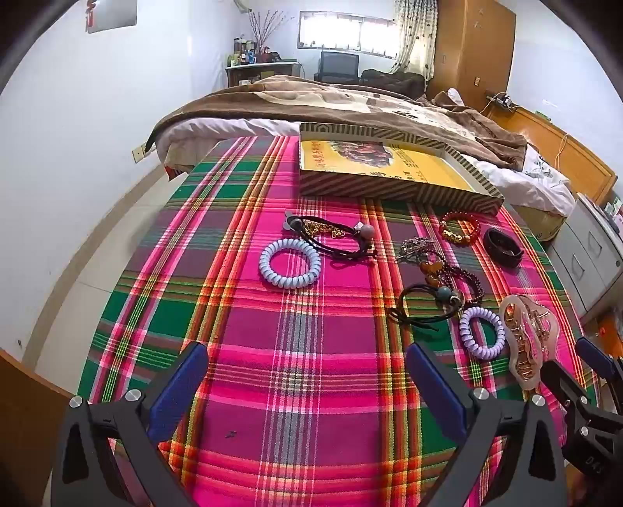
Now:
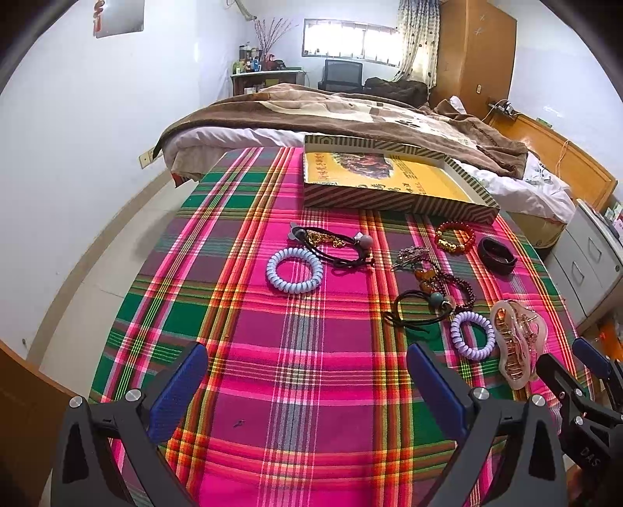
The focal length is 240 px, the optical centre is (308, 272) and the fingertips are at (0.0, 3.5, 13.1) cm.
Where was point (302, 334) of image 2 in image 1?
[299, 333]
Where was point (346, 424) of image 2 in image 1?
[349, 434]
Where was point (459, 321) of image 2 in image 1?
[468, 317]
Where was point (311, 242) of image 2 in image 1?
[308, 232]
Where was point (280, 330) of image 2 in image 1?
[275, 330]
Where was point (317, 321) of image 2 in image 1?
[316, 319]
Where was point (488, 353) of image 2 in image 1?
[499, 352]
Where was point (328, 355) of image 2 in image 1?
[328, 357]
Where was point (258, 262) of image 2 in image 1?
[250, 254]
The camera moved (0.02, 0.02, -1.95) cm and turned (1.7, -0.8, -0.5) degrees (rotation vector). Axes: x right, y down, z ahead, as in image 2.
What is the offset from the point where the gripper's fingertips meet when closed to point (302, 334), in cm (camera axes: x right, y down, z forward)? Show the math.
Match in image 1: (299, 333)
Lens distortion: small
With the camera's turn undone = (299, 333) rotated by (-1.7, 0.8, 0.5) degrees = (302, 341)
Shift in y = 341 - 334 = 7 px, too small to triangulate
Estimated depth ≈ 18.5 cm
Right of the camera = (x - centre x) · depth / focal length = (302 - 308) · 18.5 / 240 = -0.5 cm
Down from the camera = (y - centre y) · depth / focal length = (334 - 272) · 18.5 / 240 = 4.8 cm
From the fingertips = (right, down, depth) - fingertips = (-0.5, 4.8, 18.5) - (0.0, 3.5, 13.1) = (-0.5, 1.3, 5.4) cm
Would the fingertips close on that exact spot? no
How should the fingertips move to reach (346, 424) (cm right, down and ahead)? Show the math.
Match in image 1: (349, 434)
Lens distortion: too large to triangulate
Estimated depth ≈ 13.8 cm
Right of the camera ≈ 2.6 cm
Down from the camera ≈ 10.3 cm
From the fingertips = (right, down, depth) - fingertips = (2.6, 10.3, 13.8) - (0.0, 3.5, 13.1) = (2.6, 6.8, 0.7) cm
Would the fingertips close on that exact spot? no
